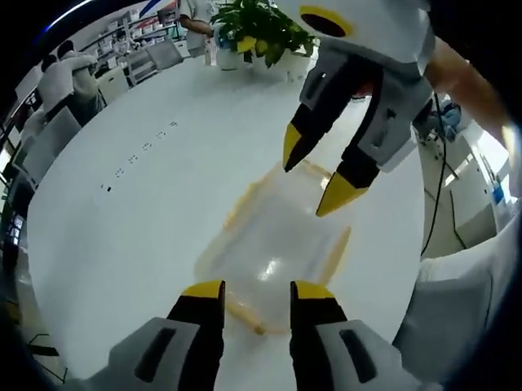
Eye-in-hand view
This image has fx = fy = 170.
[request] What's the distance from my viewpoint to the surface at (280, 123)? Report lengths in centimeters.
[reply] Approx. 34.1 centimeters
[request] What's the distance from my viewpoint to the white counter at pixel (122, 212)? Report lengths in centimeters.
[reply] Approx. 23.3 centimeters
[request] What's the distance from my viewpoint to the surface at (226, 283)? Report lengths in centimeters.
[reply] Approx. 19.3 centimeters
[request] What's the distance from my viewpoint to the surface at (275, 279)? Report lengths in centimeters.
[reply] Approx. 19.7 centimeters
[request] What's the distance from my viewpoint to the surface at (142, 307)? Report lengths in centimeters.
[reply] Approx. 16.5 centimeters
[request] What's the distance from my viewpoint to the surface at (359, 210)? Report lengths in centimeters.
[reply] Approx. 24.6 centimeters
